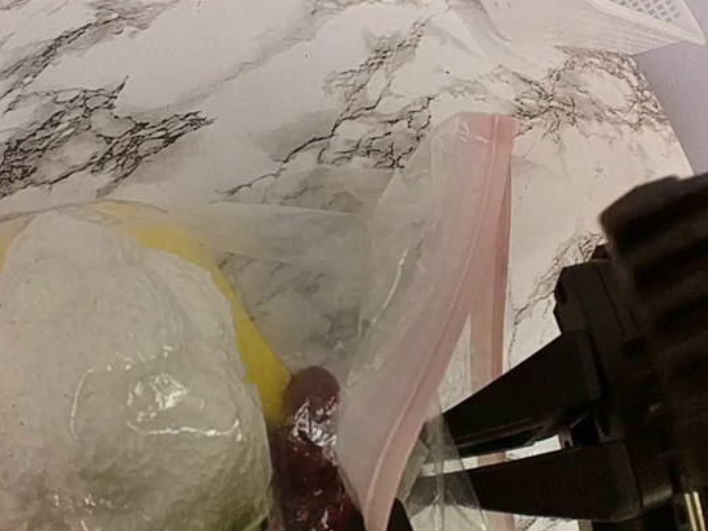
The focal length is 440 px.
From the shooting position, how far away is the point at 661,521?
0.086 metres

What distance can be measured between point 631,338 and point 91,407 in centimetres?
16.9

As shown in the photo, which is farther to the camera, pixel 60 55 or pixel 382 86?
pixel 382 86

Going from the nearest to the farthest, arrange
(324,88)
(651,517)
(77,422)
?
(651,517)
(77,422)
(324,88)

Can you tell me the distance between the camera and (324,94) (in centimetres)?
25.4

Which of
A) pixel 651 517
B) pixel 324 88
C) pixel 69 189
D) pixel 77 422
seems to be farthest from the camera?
pixel 324 88

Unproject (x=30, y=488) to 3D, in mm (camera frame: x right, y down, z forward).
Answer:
(-115, 76, 112)

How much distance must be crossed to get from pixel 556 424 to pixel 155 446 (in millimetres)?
132

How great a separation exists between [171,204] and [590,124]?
0.368 meters

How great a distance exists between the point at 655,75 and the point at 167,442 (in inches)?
26.38

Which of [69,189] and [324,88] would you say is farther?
[324,88]

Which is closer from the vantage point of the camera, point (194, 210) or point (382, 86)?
point (194, 210)

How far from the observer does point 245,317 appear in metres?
0.198

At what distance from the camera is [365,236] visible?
0.239 meters

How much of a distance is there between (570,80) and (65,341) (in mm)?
448

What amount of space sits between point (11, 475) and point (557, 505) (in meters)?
0.172

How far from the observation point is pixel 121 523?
4.96 inches

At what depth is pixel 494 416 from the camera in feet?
0.355

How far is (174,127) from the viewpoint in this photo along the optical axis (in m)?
0.214

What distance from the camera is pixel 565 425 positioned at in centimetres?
11.1

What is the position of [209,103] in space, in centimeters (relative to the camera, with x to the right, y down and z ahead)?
(-8.0, -9.0, 22.5)

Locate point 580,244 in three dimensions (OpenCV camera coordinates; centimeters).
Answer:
(17.6, -1.8, 31.2)

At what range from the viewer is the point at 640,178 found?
38.4 centimetres
